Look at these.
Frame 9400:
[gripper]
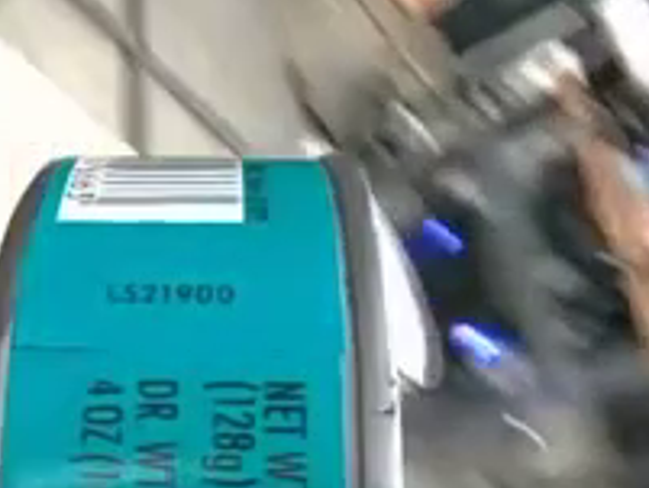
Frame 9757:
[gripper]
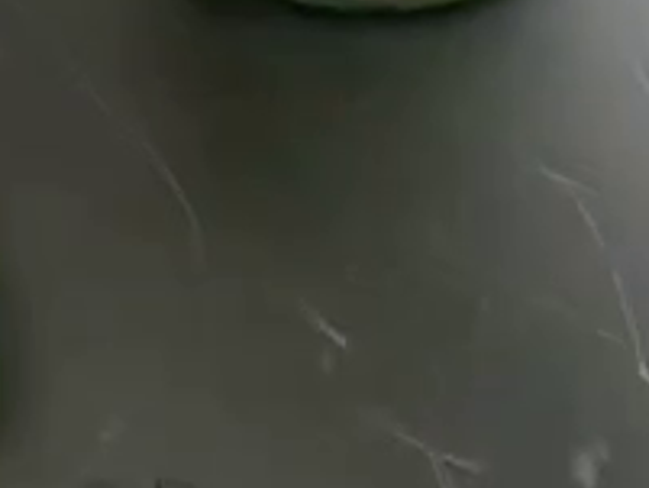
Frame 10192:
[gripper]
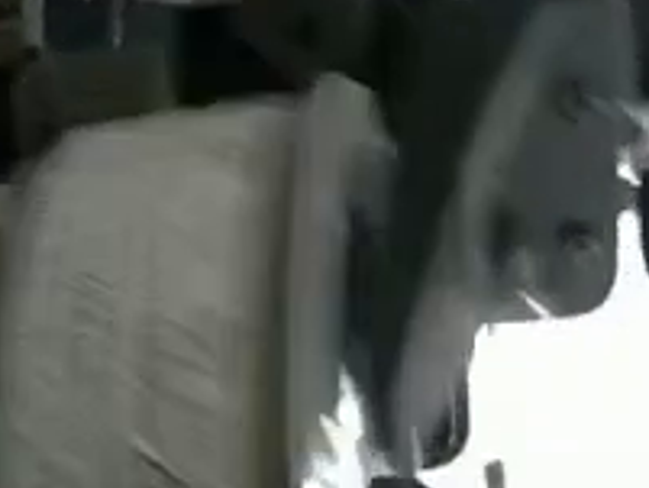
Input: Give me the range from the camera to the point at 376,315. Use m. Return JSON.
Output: {"result_m": 0.13}
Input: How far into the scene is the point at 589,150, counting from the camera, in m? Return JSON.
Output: {"result_m": 0.18}
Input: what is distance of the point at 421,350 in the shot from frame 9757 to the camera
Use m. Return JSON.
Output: {"result_m": 0.15}
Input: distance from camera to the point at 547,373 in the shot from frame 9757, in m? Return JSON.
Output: {"result_m": 0.15}
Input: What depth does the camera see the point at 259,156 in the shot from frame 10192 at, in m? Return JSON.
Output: {"result_m": 0.13}
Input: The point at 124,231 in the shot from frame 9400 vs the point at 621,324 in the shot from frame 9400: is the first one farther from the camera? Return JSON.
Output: {"result": false}
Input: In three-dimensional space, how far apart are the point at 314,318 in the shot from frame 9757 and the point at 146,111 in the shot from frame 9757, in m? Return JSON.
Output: {"result_m": 0.04}
